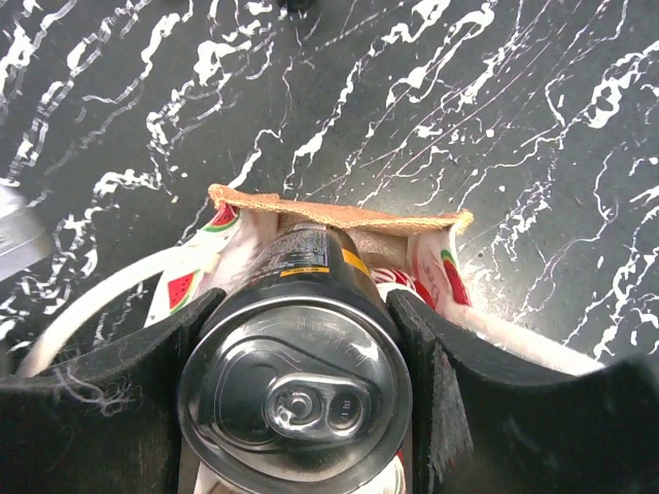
How far away from the viewer does the point at x=38, y=351 sit? Reply in plain English.
The point at x=38, y=351 sits about 6.4 inches away.
Depth reading at the point at x=553, y=290? Reply in plain English.
13.5 inches from the camera.
how far is the point at x=460, y=125 from the point at x=48, y=85 in real life
Reply in plain English.
~15.2 inches
